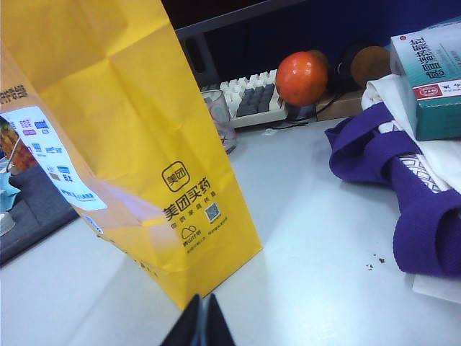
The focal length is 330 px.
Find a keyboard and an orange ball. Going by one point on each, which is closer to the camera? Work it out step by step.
Keyboard: at (255, 104), depth ≈ 54.4 cm
Orange ball: at (301, 78), depth ≈ 46.7 cm
Comparison: 46.7 < 54.4
Closer: orange ball
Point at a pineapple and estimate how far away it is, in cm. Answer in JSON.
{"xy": [23, 158], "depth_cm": 67.6}
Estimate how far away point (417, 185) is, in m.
0.25
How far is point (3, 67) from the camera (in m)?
0.19
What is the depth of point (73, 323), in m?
0.32
